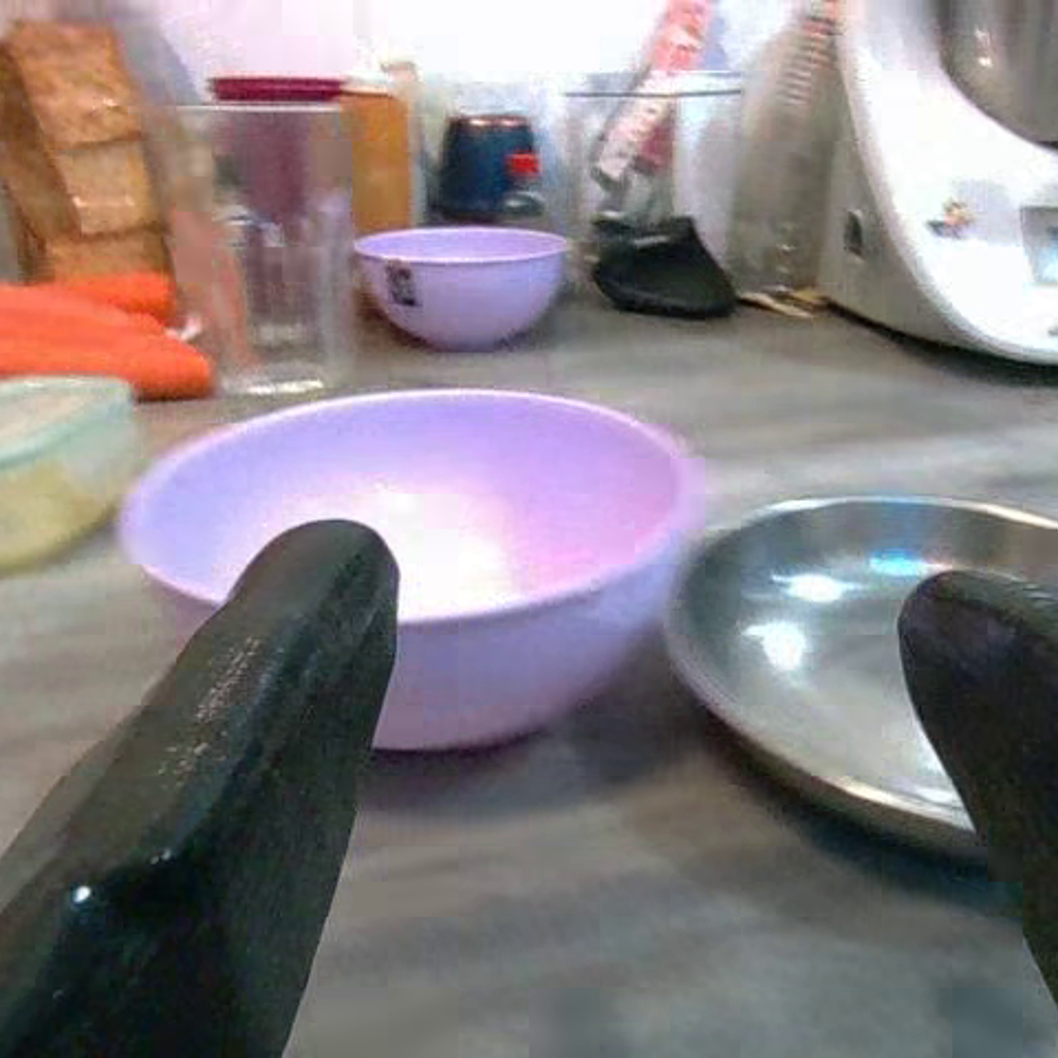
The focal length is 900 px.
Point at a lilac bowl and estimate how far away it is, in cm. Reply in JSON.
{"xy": [463, 287], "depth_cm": 53.0}
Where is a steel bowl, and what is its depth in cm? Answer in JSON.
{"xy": [783, 640], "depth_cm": 26.0}
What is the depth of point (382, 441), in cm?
28.2
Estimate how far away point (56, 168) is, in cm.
56.7
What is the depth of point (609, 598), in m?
0.19
